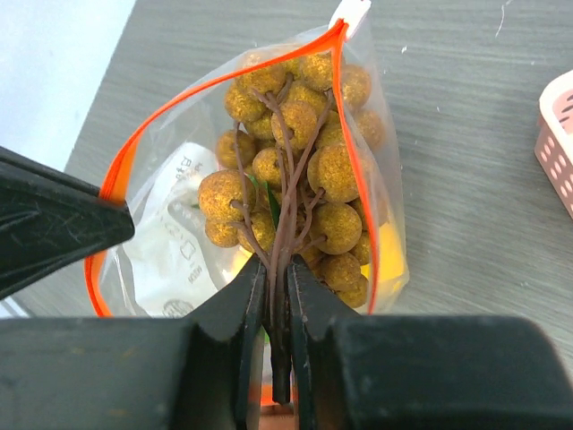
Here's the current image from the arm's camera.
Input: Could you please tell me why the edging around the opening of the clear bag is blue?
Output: The edging around the bag's opening is actually orange, not blue.
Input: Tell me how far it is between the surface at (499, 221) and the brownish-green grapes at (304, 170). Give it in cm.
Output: 22.1
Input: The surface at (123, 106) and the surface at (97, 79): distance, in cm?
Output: 9.8
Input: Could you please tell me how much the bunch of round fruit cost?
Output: Sorry, the photo can't show that.
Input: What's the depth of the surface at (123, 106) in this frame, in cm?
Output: 53.4
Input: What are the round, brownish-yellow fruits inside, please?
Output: A clear plastic bag.
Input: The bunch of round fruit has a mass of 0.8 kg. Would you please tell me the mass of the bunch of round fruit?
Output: The bunch of round fruit has a mass of 0.8 kg.
